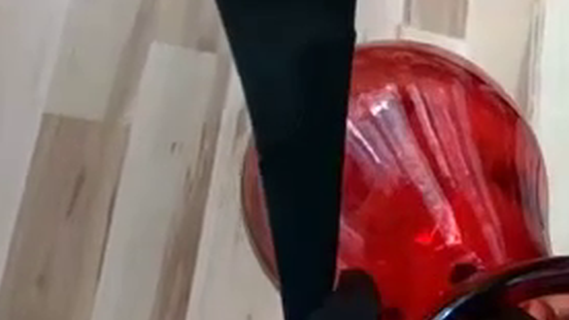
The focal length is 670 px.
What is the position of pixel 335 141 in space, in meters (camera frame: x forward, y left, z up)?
(0.087, -0.007, 0.002)

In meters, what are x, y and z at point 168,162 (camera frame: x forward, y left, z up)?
(0.357, 0.059, -0.001)

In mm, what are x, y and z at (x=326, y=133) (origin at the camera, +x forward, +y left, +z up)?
(87, -6, 3)

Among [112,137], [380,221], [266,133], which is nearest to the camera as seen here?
[266,133]

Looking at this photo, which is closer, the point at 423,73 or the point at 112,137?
the point at 423,73

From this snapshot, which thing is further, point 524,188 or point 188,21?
point 188,21

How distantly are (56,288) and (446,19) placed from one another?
0.866ft

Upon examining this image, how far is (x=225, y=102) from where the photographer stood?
0.369m

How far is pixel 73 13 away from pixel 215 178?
0.380ft

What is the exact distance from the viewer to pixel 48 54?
36.3 centimetres

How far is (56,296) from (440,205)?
261 millimetres

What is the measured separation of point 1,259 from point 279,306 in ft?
0.445

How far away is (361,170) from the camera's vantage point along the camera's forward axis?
0.124 meters

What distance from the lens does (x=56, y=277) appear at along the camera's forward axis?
0.334m

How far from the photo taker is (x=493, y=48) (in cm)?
40.2

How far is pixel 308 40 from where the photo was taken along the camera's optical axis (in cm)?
8.1

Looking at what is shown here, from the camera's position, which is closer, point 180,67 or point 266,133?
point 266,133

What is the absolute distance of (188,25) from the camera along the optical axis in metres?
0.378

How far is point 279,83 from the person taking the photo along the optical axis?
0.084 meters

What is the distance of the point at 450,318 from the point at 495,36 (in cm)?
35.3

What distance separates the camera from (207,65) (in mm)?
374

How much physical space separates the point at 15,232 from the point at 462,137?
0.895 ft

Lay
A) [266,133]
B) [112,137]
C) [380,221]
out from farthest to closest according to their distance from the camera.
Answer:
[112,137], [380,221], [266,133]
